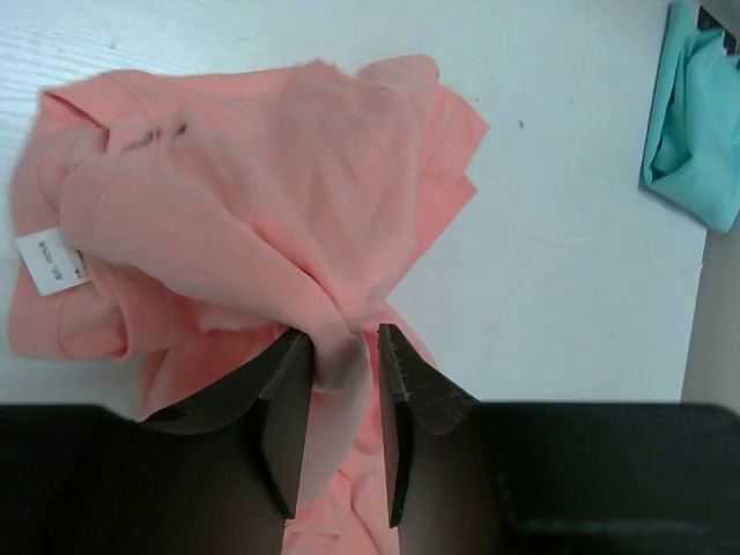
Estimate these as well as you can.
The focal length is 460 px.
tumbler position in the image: Can't see any tumbler.
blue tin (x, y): Blue tin not visible.
